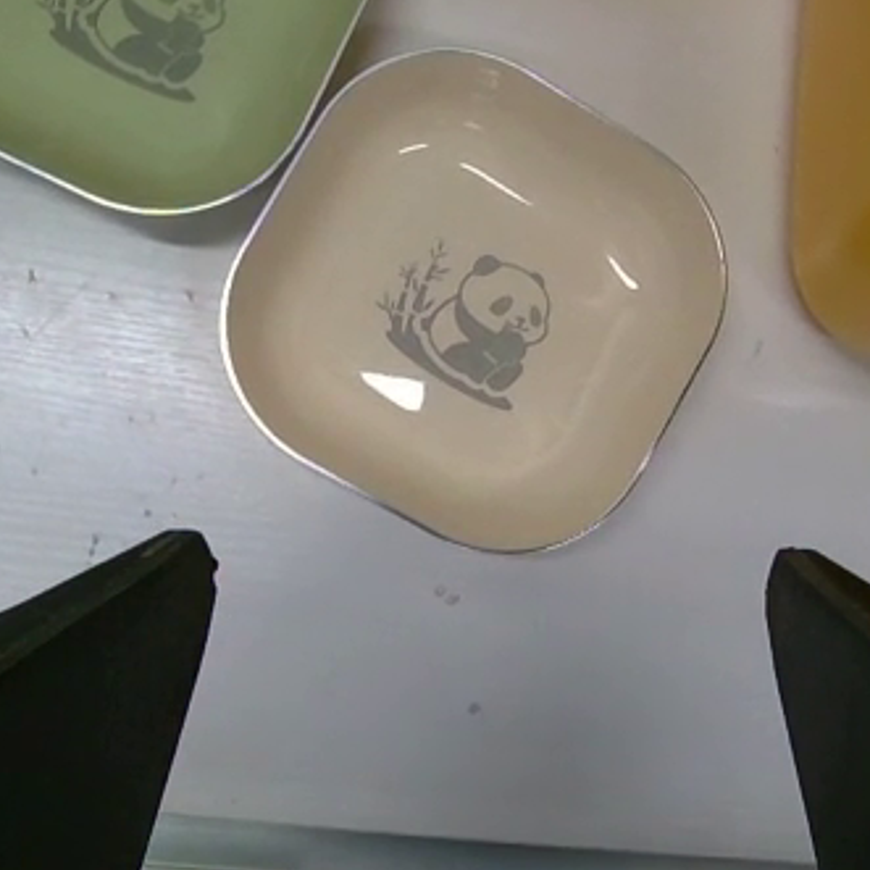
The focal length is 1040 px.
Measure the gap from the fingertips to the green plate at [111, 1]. The fingertips are 28.4 cm from the green plate at [111, 1].
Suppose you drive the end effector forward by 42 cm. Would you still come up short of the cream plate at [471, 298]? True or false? False.
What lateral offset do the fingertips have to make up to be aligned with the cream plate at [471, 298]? Probably 1.4 cm to the left.
